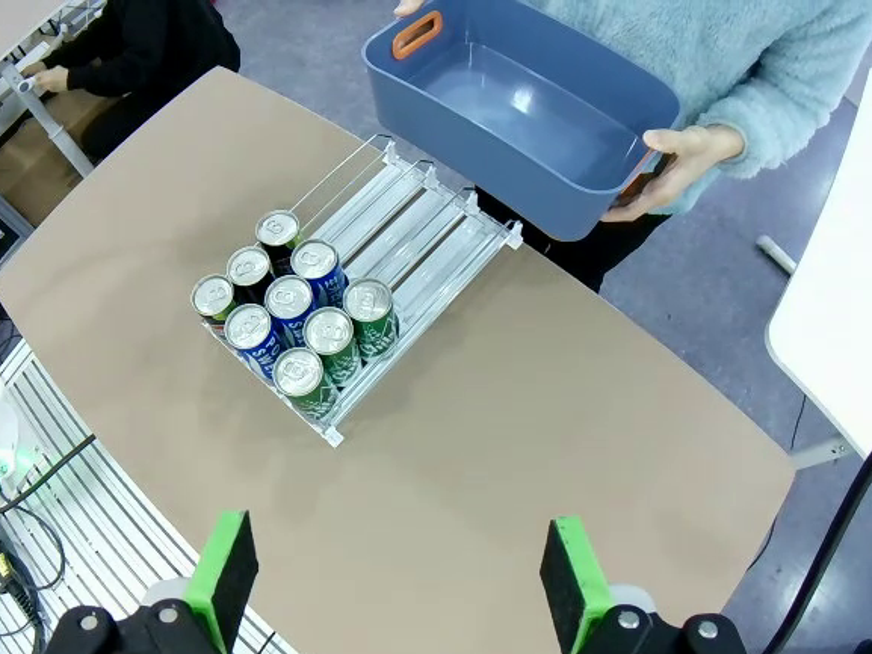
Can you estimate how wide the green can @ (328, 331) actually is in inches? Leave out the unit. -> 1.6
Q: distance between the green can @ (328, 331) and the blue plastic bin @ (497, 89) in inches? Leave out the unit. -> 13.2
